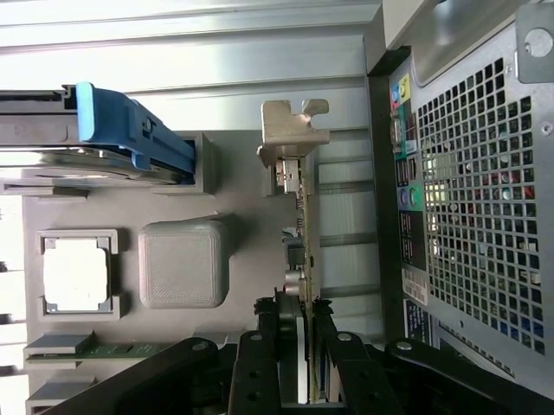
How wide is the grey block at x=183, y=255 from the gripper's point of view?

About 0.029 metres, judging by the image.

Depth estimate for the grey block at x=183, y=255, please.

It's roughly 0.112 metres from the lens.

